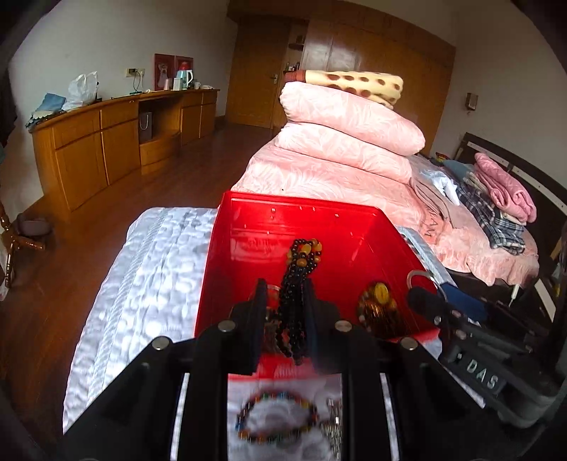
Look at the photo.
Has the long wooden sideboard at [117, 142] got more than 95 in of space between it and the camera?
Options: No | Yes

No

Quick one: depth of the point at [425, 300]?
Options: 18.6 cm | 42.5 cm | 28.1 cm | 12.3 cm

12.3 cm

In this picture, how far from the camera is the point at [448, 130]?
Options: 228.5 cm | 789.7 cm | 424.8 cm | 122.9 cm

228.5 cm

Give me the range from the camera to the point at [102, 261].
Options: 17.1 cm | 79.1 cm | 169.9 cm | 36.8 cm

79.1 cm

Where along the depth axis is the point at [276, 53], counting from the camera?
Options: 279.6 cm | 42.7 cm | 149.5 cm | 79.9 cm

279.6 cm

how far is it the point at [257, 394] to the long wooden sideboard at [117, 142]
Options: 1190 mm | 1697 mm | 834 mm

1697 mm

